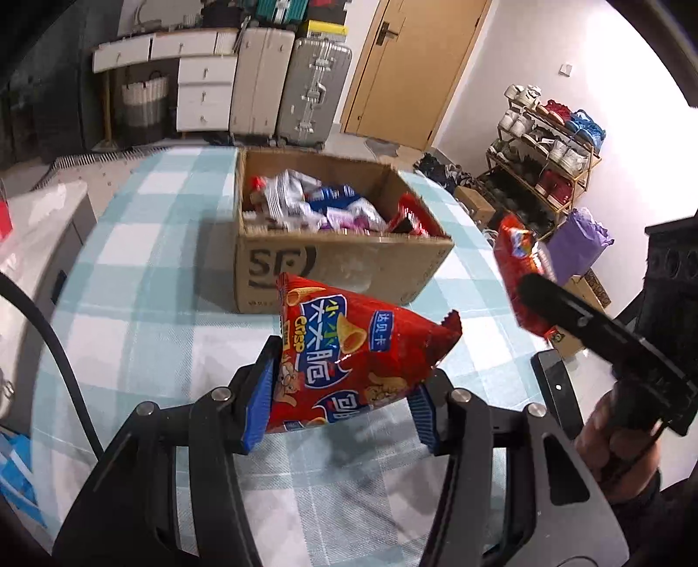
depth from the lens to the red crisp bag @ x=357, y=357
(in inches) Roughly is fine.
3 in or so.
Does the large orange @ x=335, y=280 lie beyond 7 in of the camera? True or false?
I don't see any large orange in this image.
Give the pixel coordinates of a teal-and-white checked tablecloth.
x=144, y=305
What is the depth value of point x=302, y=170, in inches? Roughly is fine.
Close to 12 in.
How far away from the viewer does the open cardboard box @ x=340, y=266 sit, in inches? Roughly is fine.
Close to 9 in.
